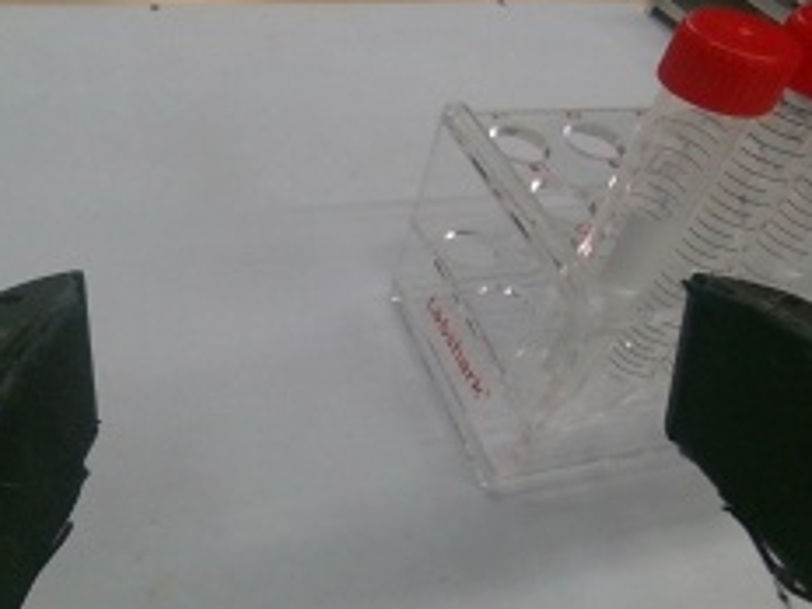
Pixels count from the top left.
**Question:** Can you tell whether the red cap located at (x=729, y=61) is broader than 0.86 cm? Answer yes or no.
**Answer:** yes

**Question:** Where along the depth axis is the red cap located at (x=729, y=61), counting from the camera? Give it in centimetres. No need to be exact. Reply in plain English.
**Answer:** Measured from the camera, the red cap located at (x=729, y=61) is 13 cm away.

